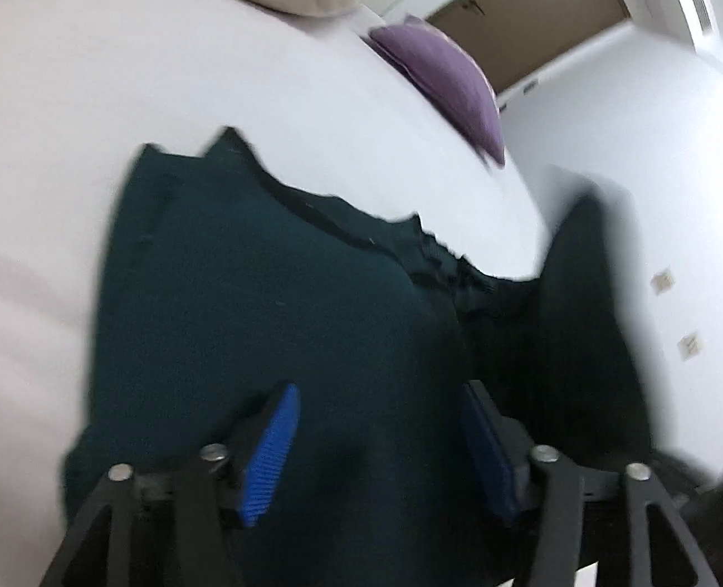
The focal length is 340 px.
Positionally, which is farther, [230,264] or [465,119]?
[465,119]

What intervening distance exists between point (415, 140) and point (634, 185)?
1.701m

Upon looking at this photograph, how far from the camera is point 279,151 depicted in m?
0.230

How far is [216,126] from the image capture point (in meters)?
0.193

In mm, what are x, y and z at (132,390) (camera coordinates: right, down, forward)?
(-87, 37, 105)

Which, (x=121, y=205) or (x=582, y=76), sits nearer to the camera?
(x=121, y=205)

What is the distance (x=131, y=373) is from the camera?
10.8cm

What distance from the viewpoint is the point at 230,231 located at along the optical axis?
0.168 metres

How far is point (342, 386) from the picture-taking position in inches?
6.77

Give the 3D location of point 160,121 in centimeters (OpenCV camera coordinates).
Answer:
(-12.2, -10.2, 16.0)

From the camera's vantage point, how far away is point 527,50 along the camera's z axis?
6.502ft

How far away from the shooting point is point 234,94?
0.710 feet

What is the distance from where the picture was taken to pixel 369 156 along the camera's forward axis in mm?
332

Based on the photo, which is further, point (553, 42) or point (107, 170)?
point (553, 42)

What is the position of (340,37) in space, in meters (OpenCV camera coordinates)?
(-0.042, -0.437, 0.466)

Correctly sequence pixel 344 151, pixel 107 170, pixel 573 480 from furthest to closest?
pixel 344 151 > pixel 107 170 > pixel 573 480

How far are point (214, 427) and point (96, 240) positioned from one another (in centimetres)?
9.5

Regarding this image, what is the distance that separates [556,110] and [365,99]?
2311 millimetres

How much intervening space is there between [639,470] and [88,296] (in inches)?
7.66

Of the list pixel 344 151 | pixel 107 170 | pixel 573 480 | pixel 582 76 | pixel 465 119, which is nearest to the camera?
pixel 573 480

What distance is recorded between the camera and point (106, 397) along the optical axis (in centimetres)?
9.7

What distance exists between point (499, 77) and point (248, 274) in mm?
2958

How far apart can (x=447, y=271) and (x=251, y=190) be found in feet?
0.654
